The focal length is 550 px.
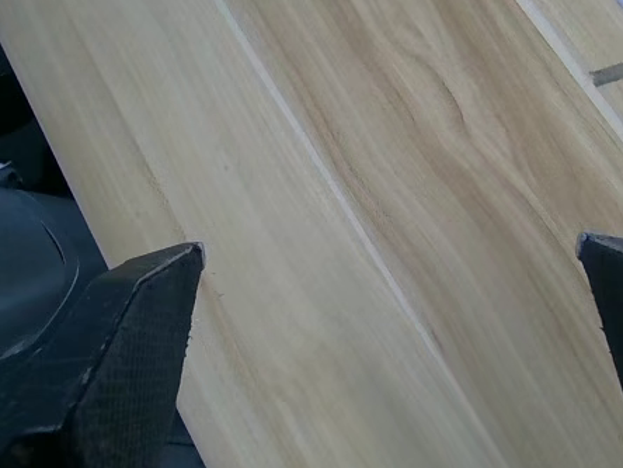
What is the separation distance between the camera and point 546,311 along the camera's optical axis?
0.259m

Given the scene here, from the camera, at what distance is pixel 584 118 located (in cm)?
28.5

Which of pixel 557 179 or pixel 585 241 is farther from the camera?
pixel 557 179

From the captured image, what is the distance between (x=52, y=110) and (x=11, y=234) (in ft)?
0.216

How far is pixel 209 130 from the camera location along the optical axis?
0.895 feet

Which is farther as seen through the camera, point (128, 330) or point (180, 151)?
point (180, 151)

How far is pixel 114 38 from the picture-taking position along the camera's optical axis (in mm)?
283

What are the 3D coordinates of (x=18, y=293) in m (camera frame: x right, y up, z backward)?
(-0.146, -0.029, -0.287)

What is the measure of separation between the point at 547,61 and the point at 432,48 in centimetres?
6.6

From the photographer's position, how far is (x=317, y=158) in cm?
27.1

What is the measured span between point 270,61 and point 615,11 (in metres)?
0.207

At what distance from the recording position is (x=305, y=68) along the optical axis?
0.282 metres

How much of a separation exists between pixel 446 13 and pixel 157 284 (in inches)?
10.50

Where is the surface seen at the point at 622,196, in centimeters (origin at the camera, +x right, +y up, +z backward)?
(16.3, 1.9, -27.5)

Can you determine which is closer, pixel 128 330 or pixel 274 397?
pixel 128 330

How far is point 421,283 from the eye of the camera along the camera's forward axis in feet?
0.850

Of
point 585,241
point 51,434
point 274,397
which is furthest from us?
point 274,397

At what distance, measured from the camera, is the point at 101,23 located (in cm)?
28.4

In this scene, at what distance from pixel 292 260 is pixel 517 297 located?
109 millimetres

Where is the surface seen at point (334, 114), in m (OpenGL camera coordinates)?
(0.012, 0.061, -0.277)

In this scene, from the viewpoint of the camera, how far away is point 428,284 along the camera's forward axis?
259 mm

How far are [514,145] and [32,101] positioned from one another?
0.244 meters

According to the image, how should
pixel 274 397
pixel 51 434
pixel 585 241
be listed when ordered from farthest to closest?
pixel 274 397
pixel 585 241
pixel 51 434
